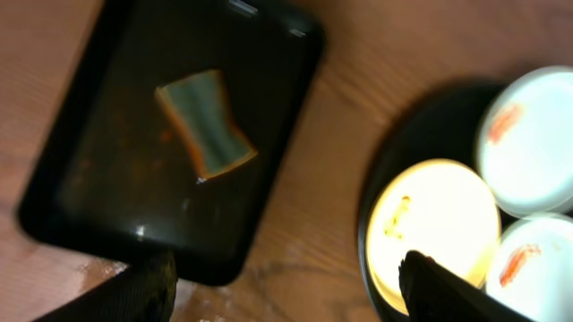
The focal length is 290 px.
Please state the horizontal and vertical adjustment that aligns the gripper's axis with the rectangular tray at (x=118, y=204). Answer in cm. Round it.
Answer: left 16; down 8
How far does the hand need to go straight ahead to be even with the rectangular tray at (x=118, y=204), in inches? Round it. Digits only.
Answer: 6
